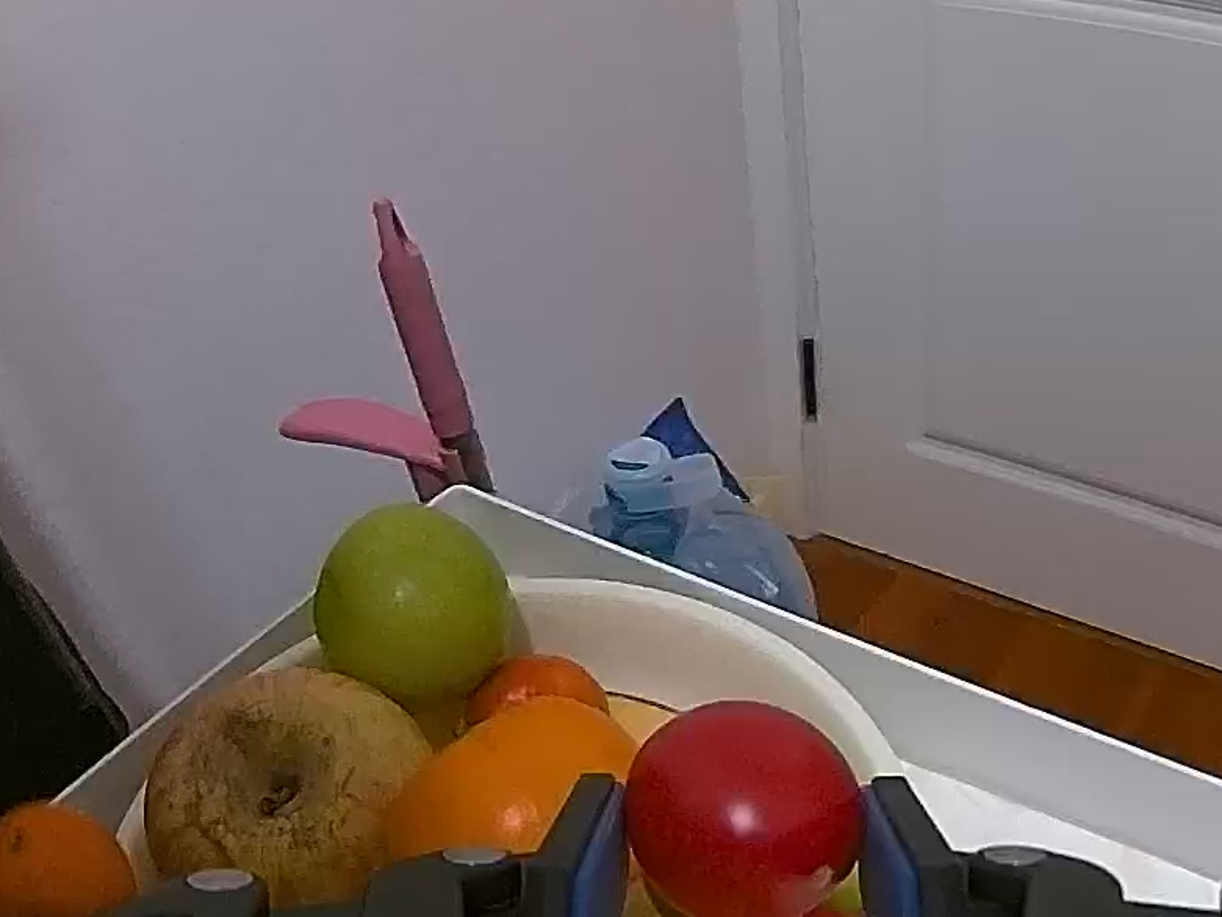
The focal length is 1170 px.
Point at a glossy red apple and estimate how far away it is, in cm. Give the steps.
Position in the image: (743, 814)
Edges: (669, 723), (814, 905)
Size in pixels = sqrt((814 - 669)^2 + (905 - 723)^2) = 233 px
True size ≈ 2.8 cm
Distance from the camera = focal length * true size / size in pixels = 1170 * 2.8 / 233 = 14.1 cm
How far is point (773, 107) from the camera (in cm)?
122.6
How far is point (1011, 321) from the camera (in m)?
1.229
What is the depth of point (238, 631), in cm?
87.7
